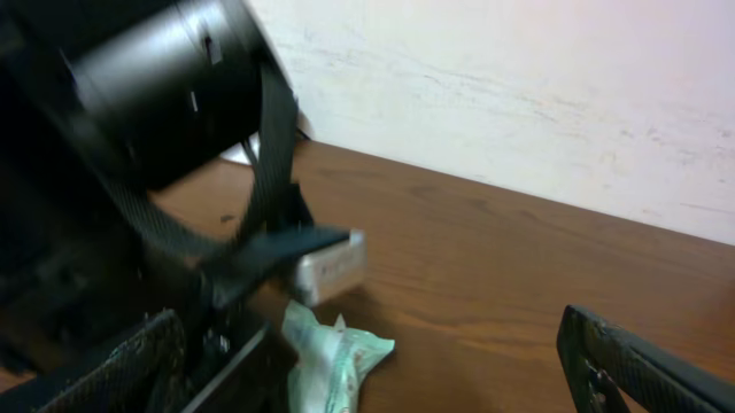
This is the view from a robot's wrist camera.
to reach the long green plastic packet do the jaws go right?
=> No.
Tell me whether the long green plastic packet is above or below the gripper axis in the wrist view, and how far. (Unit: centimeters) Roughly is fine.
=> Shift 12 centimeters down to line up.
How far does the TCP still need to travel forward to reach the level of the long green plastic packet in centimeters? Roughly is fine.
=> Approximately 11 centimeters.
